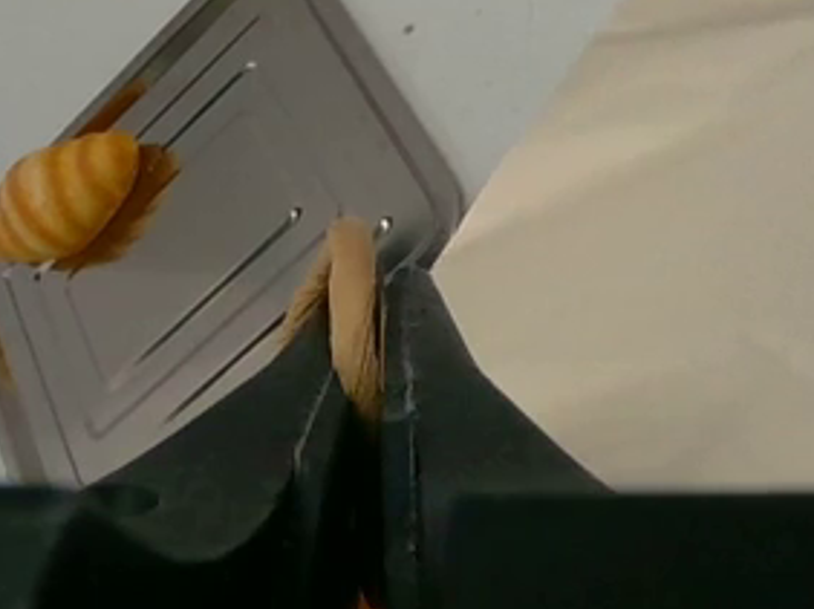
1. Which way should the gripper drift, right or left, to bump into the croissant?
Left
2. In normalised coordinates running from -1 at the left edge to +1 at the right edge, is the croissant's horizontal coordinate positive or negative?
Negative
